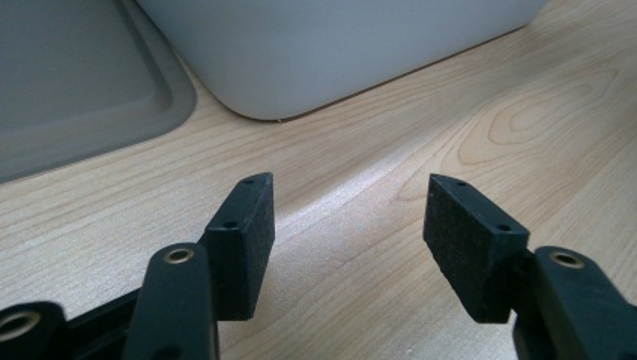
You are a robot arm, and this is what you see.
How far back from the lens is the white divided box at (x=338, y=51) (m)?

0.143 m

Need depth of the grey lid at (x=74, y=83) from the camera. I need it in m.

0.145 m

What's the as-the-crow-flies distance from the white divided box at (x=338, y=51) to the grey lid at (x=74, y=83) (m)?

0.119 m

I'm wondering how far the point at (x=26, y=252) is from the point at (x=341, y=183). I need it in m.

0.112 m

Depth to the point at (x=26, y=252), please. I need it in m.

0.102 m

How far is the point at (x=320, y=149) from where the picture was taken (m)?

0.150 m

